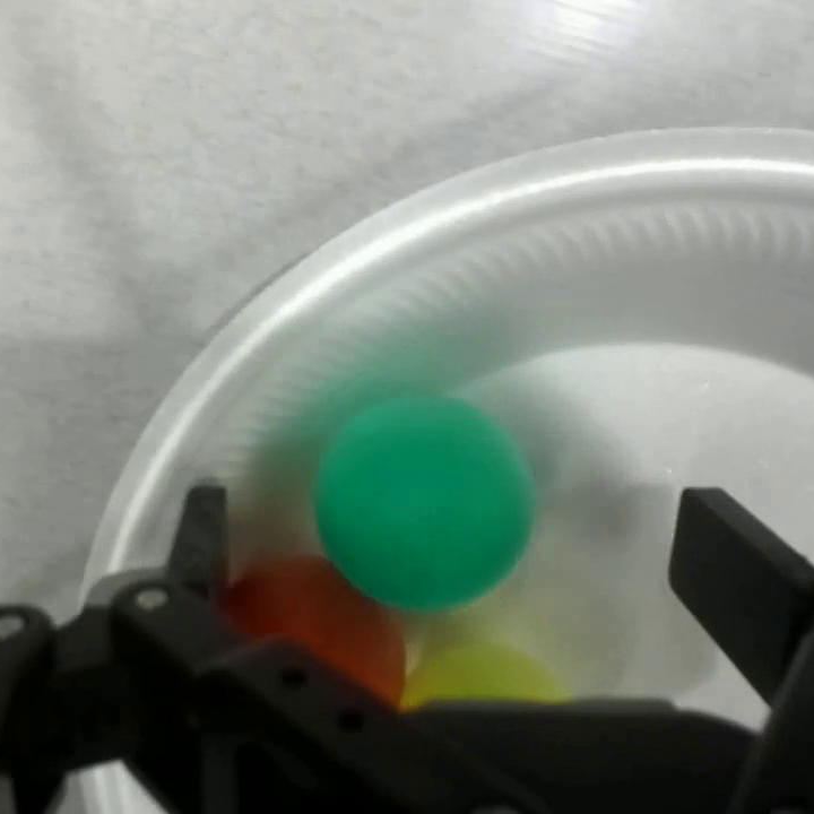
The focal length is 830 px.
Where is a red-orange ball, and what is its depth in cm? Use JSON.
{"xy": [289, 600], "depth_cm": 14.9}
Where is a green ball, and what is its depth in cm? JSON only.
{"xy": [425, 484], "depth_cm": 14.5}
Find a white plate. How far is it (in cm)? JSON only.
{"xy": [707, 297], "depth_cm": 15.4}
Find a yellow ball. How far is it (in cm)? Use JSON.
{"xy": [470, 670], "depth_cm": 17.5}
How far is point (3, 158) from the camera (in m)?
0.164
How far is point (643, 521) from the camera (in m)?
0.176
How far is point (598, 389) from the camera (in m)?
0.168
